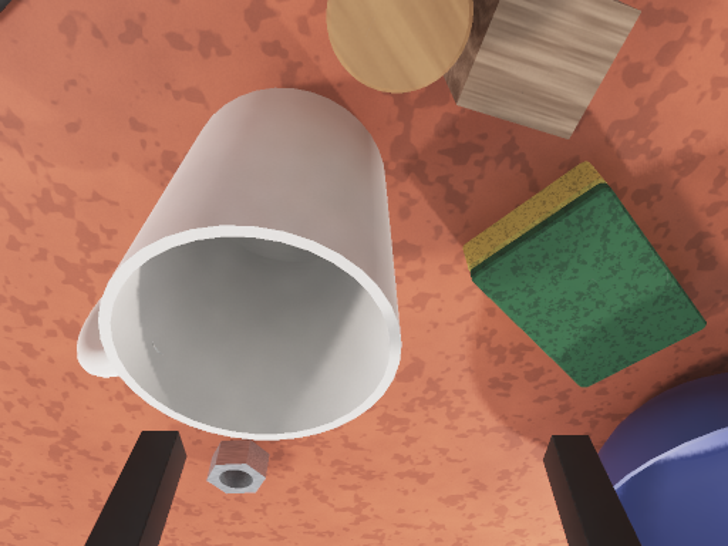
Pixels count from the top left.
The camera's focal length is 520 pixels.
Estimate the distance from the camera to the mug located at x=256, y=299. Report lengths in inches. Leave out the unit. 8.3
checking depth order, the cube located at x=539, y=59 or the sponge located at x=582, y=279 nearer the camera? cube
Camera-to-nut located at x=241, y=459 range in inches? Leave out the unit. 12.3
